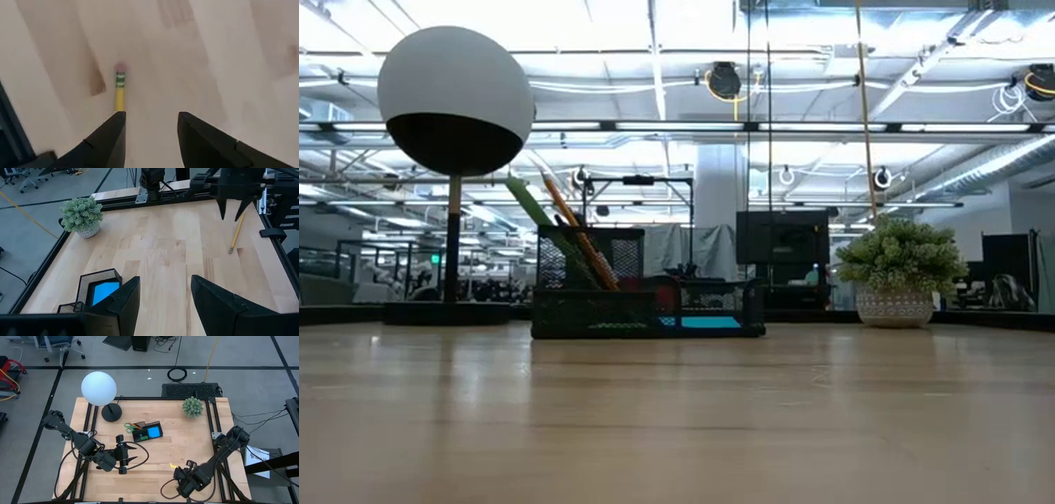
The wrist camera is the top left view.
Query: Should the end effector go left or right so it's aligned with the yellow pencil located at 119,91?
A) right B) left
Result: B) left
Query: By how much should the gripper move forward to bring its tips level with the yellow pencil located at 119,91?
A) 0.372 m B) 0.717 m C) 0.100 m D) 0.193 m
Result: C) 0.100 m
